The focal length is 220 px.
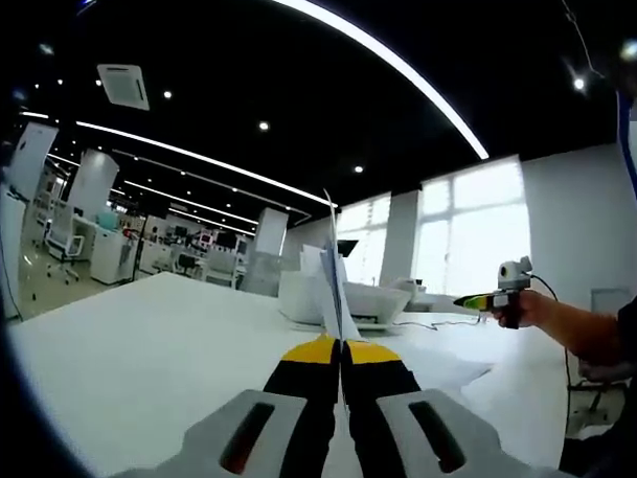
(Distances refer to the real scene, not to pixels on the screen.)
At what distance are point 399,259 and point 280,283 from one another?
113.25 inches

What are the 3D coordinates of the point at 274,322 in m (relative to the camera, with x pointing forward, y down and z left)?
(0.555, 0.224, 0.121)

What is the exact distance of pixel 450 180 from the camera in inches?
109.05

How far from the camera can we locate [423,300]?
2488 mm

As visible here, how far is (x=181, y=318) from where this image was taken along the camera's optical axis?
0.351 metres

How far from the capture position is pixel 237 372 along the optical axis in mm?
222

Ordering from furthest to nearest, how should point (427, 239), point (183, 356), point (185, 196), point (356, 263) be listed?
point (185, 196) → point (356, 263) → point (427, 239) → point (183, 356)

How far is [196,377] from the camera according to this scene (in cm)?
17.7

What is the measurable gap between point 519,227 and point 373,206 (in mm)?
2877

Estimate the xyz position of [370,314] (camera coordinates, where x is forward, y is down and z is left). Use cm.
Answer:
(75.1, 27.4, -18.6)

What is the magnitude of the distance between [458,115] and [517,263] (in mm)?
1998

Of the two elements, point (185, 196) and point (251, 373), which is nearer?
point (251, 373)

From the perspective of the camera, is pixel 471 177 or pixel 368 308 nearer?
pixel 368 308

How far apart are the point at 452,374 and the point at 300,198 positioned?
5583 millimetres

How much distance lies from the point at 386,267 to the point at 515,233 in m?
2.102

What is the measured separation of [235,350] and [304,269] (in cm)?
60.4

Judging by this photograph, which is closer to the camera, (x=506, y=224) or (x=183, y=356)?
(x=183, y=356)

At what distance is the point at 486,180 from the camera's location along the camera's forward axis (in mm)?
2196

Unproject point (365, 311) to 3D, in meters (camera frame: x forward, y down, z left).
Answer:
(0.732, 0.254, -0.162)

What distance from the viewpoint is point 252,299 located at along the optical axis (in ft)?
2.863

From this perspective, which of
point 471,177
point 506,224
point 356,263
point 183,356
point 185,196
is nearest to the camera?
point 183,356

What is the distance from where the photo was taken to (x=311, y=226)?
6587 mm

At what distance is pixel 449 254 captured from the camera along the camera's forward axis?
2.541 metres
